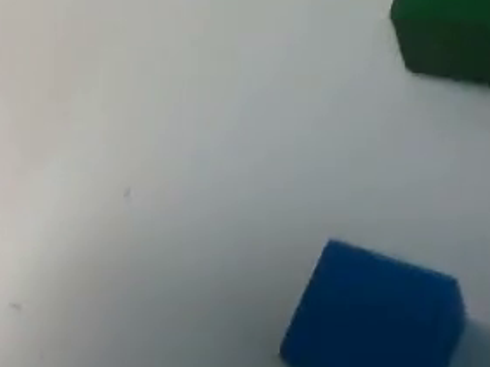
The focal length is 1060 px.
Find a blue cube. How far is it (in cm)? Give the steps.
Pixel: (377, 326)
Opposite edges: (301, 300), (449, 359)
Span in the image = sqrt((449 - 301)**2 + (359 - 300)**2) = 159 px
Real span ~ 6.0 cm
Depth = focal length * real span / span in the image = 1060 * 6.0 / 159 = 40.0 cm
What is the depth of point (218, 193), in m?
0.479
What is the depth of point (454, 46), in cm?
43.0
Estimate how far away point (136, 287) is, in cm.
47.6
